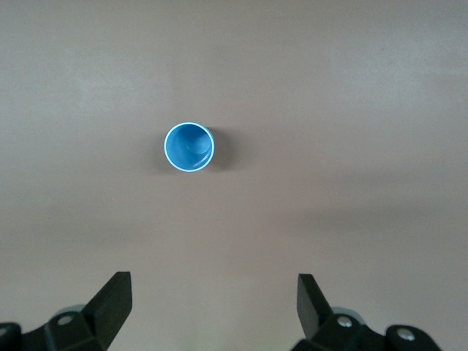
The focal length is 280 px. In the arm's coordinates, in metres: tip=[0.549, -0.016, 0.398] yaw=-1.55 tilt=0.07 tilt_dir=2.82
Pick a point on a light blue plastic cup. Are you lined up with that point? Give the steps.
Light blue plastic cup: at (189, 142)
Spot straight below the gripper: (232, 170)
Error right in the image ≈ -0.083 m
Error up in the image ≈ 0.055 m
Image right, in the arm's axes = (cos(yaw), sin(yaw)) = (cos(-1.55), sin(-1.55)) = (0.021, -1.000)
Image up, in the arm's axes = (-sin(yaw), cos(yaw)) = (1.000, 0.021)
Move = error right · image right + error up · image up = -0.083 · (0.021, -1.000) + 0.055 · (1.000, 0.021) = (0.053, 0.084) m
Goal = tip + move = (0.549, -0.016) + (0.053, 0.084) = (0.602, 0.068) m
Distance to move = √(0.053² + 0.084²) = 0.099 m
Lined up (within 0.02 m)? 0.099 ≥ 0.02, so no
